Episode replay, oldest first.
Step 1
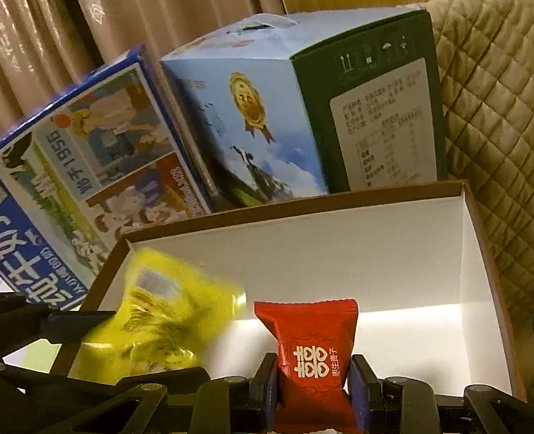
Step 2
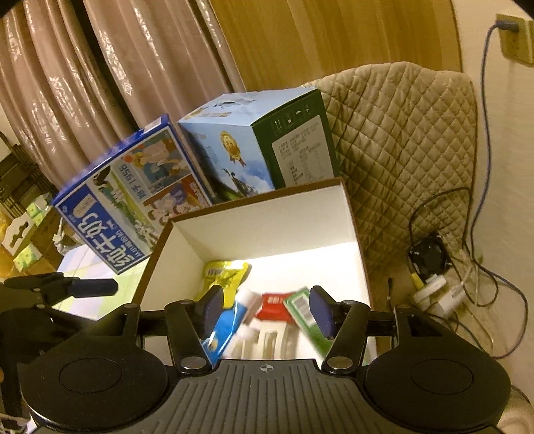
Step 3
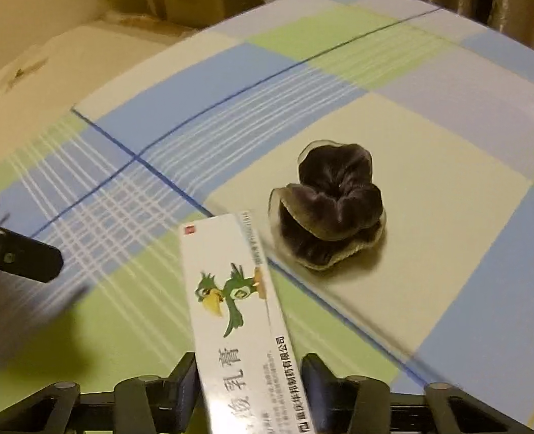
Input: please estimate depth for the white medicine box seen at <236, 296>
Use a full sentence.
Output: Relative to the camera, the white medicine box seen at <236, 296> sits at a depth of 6.0 inches.
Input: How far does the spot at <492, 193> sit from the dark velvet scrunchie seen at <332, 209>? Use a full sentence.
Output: Measured point to point, the dark velvet scrunchie seen at <332, 209> and the spot at <492, 193> are 5.0 inches apart.
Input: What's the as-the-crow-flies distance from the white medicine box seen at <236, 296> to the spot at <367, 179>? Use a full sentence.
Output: A straight line from the white medicine box seen at <236, 296> to the spot at <367, 179> would be 3.4 inches long.
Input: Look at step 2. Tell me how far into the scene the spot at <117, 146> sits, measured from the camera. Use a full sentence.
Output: The range from the camera to the spot at <117, 146> is 15.2 inches.
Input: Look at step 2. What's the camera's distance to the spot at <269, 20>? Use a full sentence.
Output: Looking through the camera, the spot at <269, 20> is about 13.1 inches away.
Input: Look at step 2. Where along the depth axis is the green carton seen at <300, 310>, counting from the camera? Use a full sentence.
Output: As far as I can tell, the green carton seen at <300, 310> is 9.8 inches from the camera.
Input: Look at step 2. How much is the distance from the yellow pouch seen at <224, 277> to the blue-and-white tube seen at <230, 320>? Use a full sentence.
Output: The distance separating the yellow pouch seen at <224, 277> and the blue-and-white tube seen at <230, 320> is roughly 3.2 inches.
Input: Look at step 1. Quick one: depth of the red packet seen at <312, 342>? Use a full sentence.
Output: The depth of the red packet seen at <312, 342> is 5.1 inches.
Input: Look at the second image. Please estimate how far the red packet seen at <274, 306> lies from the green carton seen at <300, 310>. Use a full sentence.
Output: The segment joining the red packet seen at <274, 306> and the green carton seen at <300, 310> has a length of 2.1 inches.
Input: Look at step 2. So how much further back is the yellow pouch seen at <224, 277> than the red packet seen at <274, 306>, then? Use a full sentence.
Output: Taking the red packet seen at <274, 306> as the reference, the yellow pouch seen at <224, 277> is farther away by 3.1 inches.
